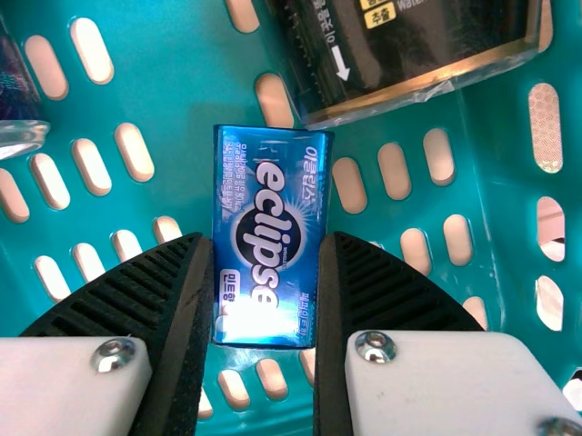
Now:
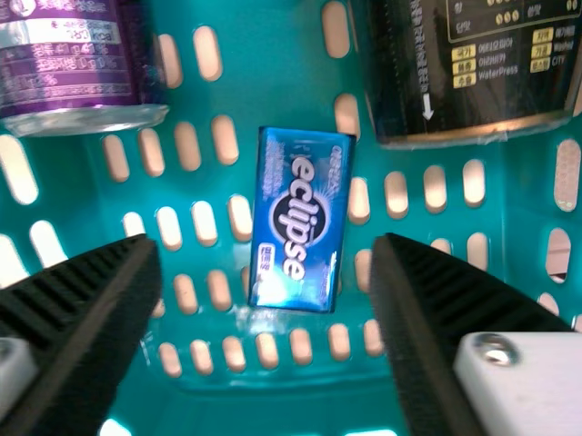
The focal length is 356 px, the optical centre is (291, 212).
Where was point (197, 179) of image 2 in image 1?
[110, 205]
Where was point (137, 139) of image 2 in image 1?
[30, 168]
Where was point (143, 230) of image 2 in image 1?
[61, 275]
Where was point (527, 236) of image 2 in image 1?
[512, 210]
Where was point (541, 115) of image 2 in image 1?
[495, 50]
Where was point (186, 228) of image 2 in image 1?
[111, 264]
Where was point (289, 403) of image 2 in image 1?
out of view
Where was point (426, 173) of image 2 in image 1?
[381, 153]
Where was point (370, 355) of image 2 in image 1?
hidden
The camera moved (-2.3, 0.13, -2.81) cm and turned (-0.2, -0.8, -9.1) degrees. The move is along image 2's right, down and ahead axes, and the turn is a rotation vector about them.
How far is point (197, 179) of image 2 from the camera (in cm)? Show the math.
Match in image 1: (110, 205)
Lens distortion: small
With the camera's turn undone = (110, 205) rotated by (0.2, 0.8, 9.1) degrees = (120, 176)
Shift in x = 120 - 197 = -77 px
Pixels from centre = 120 - 291 = -171 px
Depth = (focal length · move right - pixels from centre · move ahead) / shift = (356 · (-2.3) - (-171) · (-2.81)) / (-77) = (-818.8 - 480.51) / (-77) = -1299.31 / (-77) = 16.9 cm
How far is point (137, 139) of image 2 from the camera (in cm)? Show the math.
Match in image 1: (30, 168)
Lens distortion: small
With the camera's turn undone = (30, 168) rotated by (0.2, 0.8, 9.1) degrees = (48, 127)
Shift in x = 48 - 137 = -89 px
Pixels from centre = 48 - 291 = -243 px
Depth = (focal length · move right - pixels from centre · move ahead) / shift = (356 · (-2.3) - (-243) · (-2.81)) / (-89) = (-818.8 - 682.83) / (-89) = -1501.63 / (-89) = 16.9 cm
